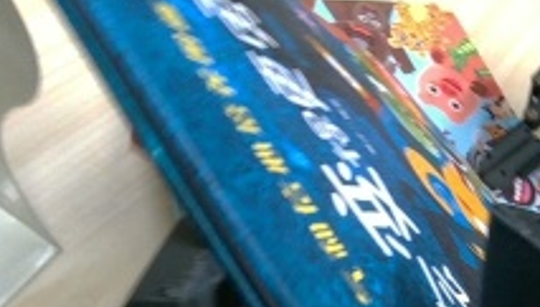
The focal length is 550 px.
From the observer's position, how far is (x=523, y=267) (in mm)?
82

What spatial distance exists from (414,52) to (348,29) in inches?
2.03

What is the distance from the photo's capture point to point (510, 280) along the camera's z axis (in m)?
0.086

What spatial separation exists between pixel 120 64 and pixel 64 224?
0.220 metres

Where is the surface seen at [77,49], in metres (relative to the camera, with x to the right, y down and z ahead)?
(-0.119, -0.064, 0.362)

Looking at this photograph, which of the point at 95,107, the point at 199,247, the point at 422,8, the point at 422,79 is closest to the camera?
the point at 199,247

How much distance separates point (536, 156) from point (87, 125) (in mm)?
266

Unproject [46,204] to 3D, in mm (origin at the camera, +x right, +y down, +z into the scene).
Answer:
(-117, 27, 298)

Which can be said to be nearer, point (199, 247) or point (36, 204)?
point (199, 247)

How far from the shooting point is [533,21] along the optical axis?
527 mm

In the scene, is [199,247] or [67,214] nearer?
[199,247]

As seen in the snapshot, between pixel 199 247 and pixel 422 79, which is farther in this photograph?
pixel 422 79

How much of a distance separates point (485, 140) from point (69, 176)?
0.262 m

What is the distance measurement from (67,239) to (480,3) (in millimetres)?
424

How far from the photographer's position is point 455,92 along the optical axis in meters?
0.388

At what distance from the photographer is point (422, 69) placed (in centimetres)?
39.2

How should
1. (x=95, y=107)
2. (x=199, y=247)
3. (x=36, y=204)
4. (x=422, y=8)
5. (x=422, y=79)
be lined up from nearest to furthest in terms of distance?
(x=199, y=247)
(x=36, y=204)
(x=95, y=107)
(x=422, y=79)
(x=422, y=8)

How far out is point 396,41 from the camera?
404mm

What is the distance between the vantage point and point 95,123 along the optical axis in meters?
0.334

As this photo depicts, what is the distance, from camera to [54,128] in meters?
0.325

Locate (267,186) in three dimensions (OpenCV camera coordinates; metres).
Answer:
(0.000, 0.006, 0.093)

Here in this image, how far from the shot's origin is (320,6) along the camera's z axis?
403mm
